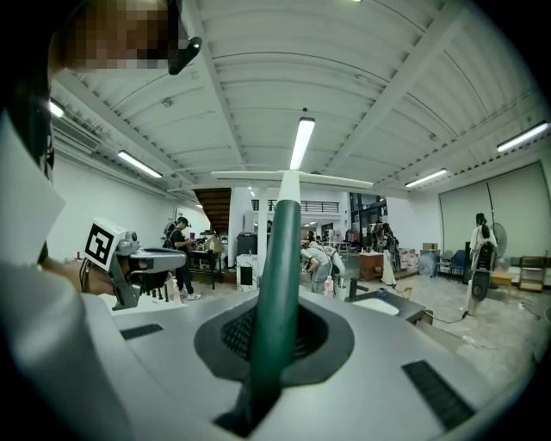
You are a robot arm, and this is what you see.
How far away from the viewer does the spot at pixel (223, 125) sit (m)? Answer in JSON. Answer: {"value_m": 1.45}
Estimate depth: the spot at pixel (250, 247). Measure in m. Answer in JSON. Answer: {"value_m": 3.53}
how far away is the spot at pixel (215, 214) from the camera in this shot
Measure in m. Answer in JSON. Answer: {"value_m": 4.71}
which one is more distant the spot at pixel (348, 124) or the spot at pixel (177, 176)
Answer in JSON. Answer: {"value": "spot at pixel (177, 176)"}
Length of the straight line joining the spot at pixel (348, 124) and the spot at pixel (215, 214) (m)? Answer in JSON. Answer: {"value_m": 4.82}
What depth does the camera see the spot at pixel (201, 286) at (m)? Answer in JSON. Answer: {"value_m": 2.77}
